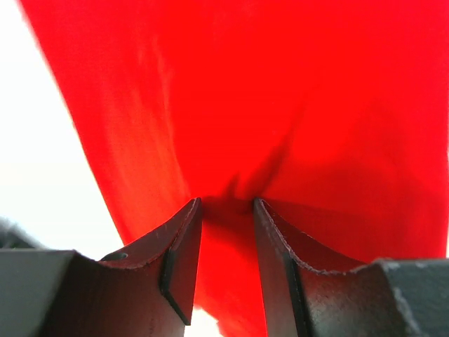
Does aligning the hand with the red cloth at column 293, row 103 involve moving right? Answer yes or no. yes
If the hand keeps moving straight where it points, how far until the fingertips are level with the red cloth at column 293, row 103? The approach depth from the fingertips to the red cloth at column 293, row 103 is about 0.020 m.
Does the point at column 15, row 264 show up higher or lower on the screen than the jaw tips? The point at column 15, row 264 is lower in the picture.
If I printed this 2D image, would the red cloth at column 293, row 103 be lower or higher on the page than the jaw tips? In the 2D image, the red cloth at column 293, row 103 appears higher than the jaw tips.
